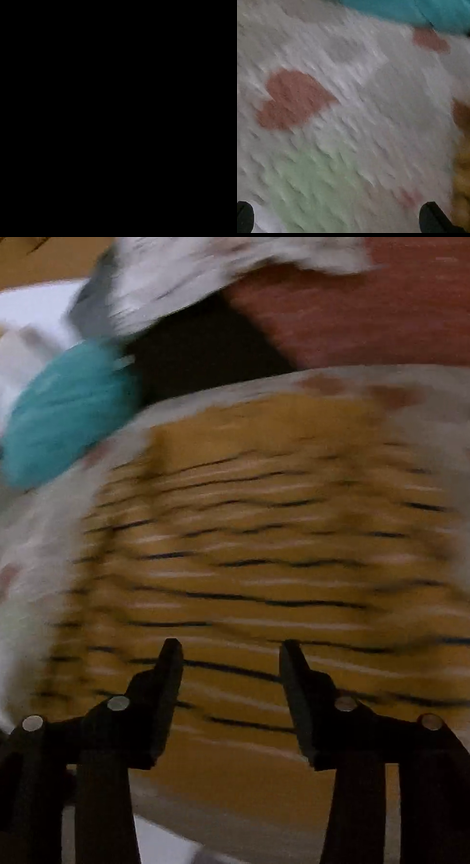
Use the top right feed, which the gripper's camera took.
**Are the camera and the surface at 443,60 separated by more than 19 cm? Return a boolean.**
True

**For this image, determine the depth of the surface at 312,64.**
It's about 28.2 cm away.

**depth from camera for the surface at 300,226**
About 16.5 cm from the camera.

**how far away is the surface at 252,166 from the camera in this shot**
It's roughly 18.4 cm from the lens.

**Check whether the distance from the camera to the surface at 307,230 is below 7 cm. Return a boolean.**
False

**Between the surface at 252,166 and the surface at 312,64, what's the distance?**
15.6 cm or so.

